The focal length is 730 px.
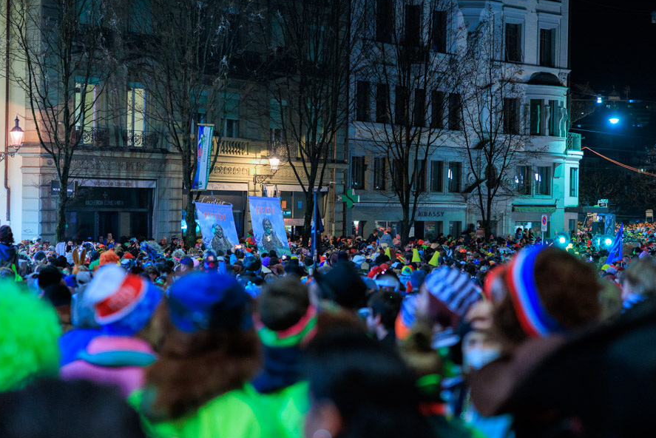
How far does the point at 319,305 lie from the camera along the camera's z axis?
15.0 ft

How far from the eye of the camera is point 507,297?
2.32 m

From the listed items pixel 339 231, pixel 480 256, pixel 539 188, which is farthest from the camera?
pixel 539 188

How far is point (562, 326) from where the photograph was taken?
224 cm

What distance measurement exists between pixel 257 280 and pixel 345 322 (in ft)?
21.3

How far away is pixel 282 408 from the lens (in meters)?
2.94

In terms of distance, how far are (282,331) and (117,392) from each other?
1.98 meters

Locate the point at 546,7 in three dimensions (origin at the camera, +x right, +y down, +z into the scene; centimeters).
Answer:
(1346, -1298, 4505)

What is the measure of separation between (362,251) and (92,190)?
43.1 feet

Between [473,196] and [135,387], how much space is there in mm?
40471

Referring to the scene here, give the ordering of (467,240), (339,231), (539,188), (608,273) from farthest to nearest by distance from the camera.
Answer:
(539,188) → (339,231) → (467,240) → (608,273)

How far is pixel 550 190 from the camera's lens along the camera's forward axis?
45734mm

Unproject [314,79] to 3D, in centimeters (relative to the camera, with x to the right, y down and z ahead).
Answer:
(-48, -506, 2673)

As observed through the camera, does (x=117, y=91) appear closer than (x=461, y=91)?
Yes

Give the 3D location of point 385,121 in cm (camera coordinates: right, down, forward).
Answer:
(289, -487, 3679)

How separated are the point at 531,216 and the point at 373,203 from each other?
11993 millimetres

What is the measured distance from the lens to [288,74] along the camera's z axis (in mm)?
30608

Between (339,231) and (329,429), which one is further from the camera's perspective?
(339,231)

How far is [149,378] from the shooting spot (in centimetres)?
272

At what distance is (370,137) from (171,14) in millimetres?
16175

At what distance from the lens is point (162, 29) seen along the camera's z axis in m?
25.2

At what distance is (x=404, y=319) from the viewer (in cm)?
384

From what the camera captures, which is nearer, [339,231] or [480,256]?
[480,256]
